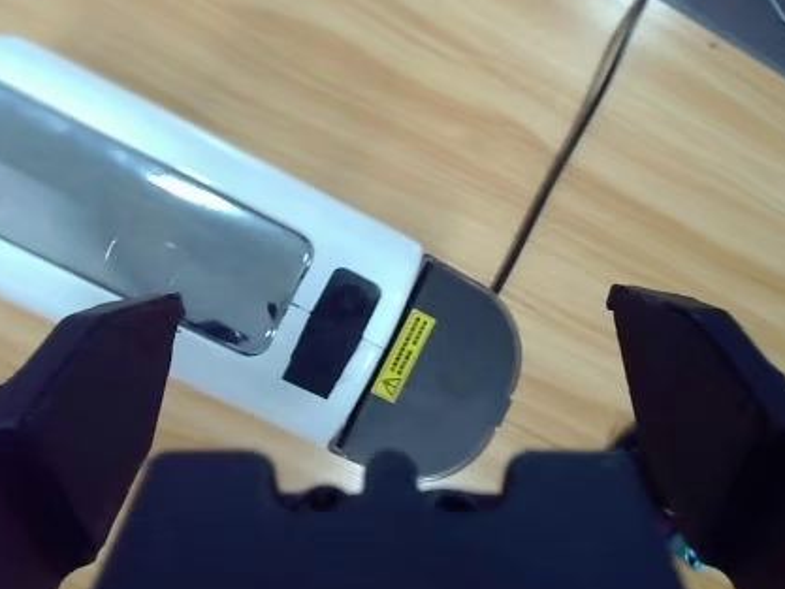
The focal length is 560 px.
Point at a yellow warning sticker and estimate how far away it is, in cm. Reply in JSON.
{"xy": [401, 358], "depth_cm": 26.5}
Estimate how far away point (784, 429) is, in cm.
7.0
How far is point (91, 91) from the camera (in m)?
0.215
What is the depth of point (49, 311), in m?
0.218
